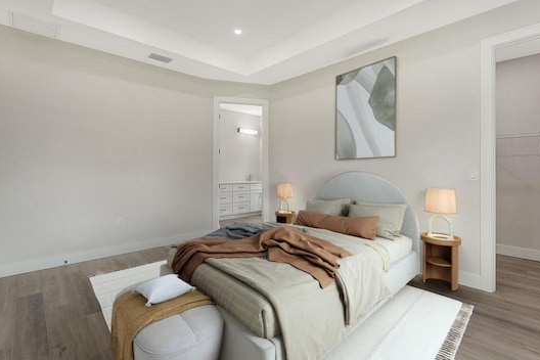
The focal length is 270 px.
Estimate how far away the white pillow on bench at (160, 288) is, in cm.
156.7
